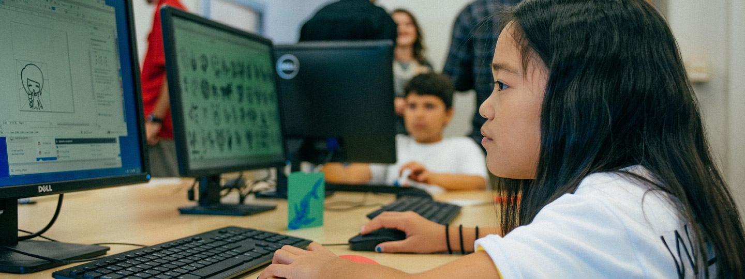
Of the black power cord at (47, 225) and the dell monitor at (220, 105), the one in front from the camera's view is the black power cord.
